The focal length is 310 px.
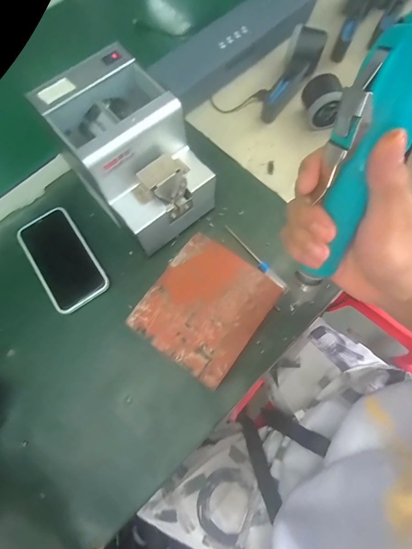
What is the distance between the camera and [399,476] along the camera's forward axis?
28.4 cm

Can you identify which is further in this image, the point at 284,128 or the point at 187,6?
the point at 187,6

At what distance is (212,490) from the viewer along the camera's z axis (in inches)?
18.32

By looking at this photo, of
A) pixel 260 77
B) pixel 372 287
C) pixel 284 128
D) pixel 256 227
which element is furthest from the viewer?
pixel 260 77

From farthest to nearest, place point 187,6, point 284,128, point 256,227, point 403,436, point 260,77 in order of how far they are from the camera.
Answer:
1. point 187,6
2. point 260,77
3. point 284,128
4. point 256,227
5. point 403,436

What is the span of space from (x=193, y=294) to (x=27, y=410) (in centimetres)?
24.6

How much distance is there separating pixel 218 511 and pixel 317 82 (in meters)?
0.648

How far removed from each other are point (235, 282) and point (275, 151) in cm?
22.8

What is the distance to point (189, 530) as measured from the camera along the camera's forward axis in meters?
0.453

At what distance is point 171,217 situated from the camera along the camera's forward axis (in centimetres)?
37.8

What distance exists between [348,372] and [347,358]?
2.5 cm

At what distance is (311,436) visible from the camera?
1.412 feet

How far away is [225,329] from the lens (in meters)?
0.353

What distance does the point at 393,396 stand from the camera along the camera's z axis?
1.123 feet

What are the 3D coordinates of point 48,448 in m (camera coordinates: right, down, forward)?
(-0.184, 0.203, 0.359)

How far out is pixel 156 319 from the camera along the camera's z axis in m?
0.357

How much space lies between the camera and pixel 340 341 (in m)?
0.564

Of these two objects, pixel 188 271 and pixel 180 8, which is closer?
pixel 188 271

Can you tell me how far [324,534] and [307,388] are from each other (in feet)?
0.783

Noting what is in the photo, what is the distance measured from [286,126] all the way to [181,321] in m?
0.352

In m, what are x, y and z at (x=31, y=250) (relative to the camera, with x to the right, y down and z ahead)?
(-0.240, -0.033, 0.422)

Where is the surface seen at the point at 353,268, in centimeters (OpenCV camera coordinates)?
(11.6, -0.5, 24.2)

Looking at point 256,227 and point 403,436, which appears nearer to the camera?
point 403,436
